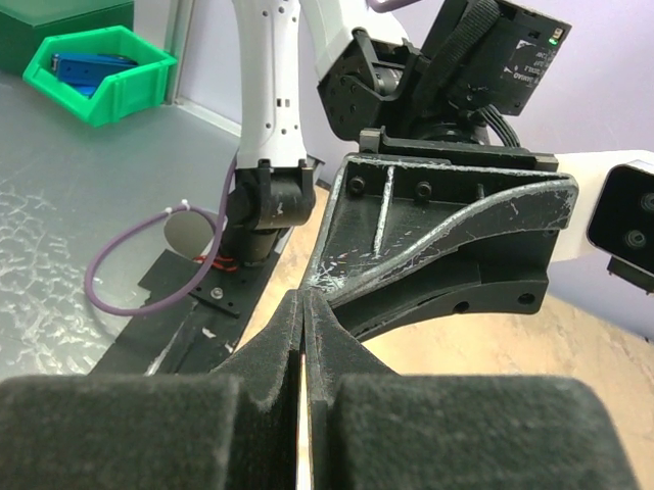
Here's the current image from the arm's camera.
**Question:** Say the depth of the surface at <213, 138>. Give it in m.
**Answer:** 0.730 m

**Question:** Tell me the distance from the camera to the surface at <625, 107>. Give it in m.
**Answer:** 0.642 m

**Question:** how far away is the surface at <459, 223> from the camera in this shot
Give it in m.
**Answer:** 0.176 m

